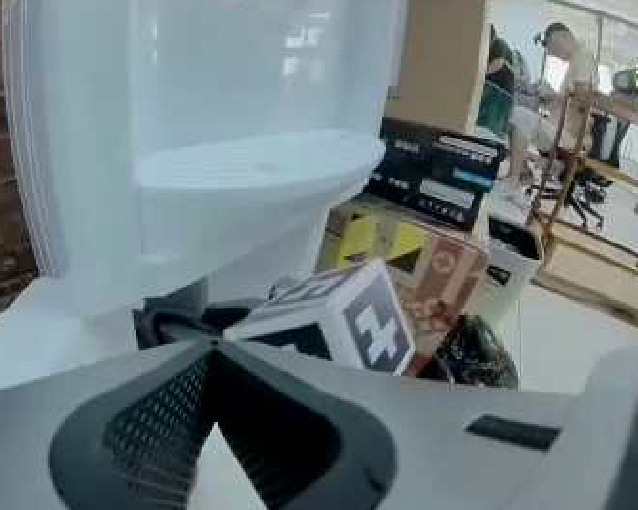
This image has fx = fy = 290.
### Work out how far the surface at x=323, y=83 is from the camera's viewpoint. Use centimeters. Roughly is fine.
Roughly 21 centimeters.

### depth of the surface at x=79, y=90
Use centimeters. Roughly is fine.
Roughly 5 centimeters.

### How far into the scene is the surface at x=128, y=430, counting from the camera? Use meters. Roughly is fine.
Roughly 0.06 meters.

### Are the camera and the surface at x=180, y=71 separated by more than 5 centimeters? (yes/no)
Yes.

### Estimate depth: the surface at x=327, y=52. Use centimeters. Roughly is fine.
Roughly 20 centimeters.

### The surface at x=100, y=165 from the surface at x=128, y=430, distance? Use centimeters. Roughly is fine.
Roughly 8 centimeters.

